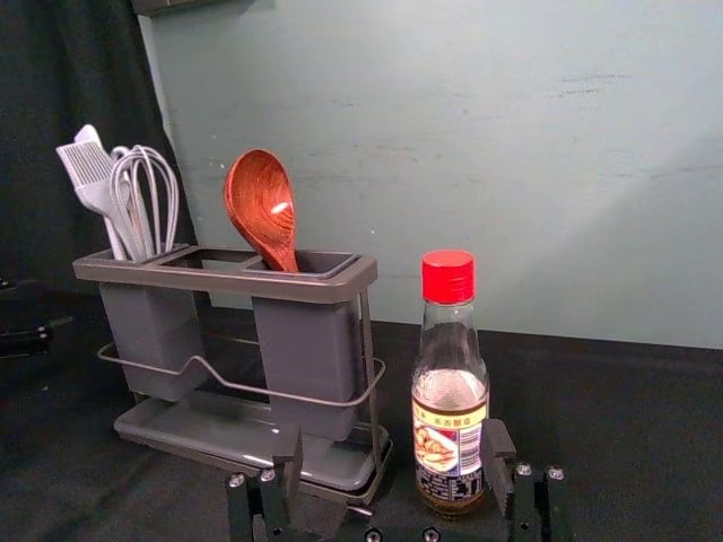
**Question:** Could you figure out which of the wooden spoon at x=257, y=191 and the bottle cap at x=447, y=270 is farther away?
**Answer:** The wooden spoon.

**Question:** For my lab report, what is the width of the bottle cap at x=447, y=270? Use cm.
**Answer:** 2.7 cm.

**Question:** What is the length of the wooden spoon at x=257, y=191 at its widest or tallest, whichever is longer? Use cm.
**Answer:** 7.4 cm.

